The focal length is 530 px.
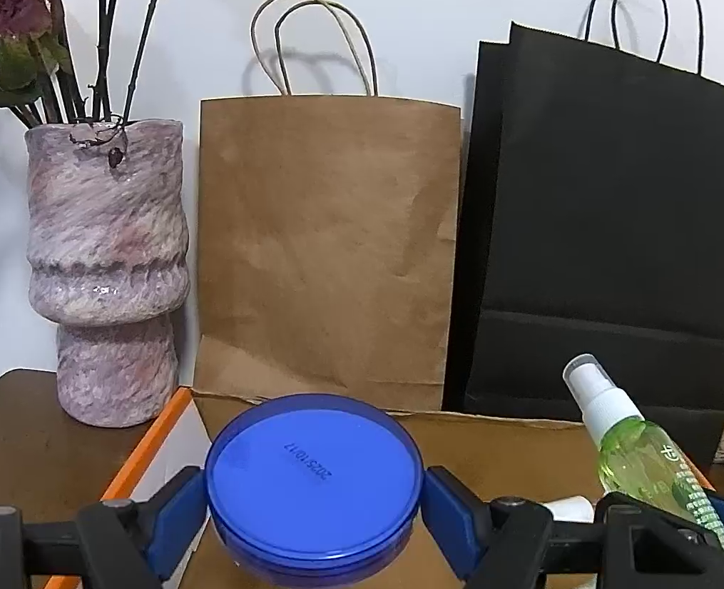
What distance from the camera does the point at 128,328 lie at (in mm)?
377

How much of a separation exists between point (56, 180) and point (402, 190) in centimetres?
24.9

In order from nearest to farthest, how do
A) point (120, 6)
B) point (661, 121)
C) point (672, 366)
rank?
point (661, 121) → point (672, 366) → point (120, 6)

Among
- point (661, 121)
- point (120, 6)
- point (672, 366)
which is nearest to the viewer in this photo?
point (661, 121)

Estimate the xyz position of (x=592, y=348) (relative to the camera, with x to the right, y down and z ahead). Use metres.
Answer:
(0.172, 0.036, 0.369)

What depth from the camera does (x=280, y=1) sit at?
15.89 inches

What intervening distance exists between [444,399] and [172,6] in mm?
416

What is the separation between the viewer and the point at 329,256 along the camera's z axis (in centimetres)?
39.9

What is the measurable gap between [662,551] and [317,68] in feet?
1.41

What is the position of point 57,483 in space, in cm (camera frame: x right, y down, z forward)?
(-21.1, 12.9, 31.0)

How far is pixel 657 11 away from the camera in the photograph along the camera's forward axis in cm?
40.2

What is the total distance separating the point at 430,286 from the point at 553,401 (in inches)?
5.04

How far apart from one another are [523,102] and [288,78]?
0.20 m

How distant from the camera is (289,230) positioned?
40.1cm

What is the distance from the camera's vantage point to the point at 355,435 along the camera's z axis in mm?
157

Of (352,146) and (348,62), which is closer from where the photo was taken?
(352,146)

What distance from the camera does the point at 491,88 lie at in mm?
361

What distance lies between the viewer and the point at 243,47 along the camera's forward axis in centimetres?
41.8

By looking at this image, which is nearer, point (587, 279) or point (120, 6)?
point (587, 279)

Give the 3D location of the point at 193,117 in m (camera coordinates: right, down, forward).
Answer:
(-0.143, -0.157, 0.431)

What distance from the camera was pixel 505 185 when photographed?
342mm
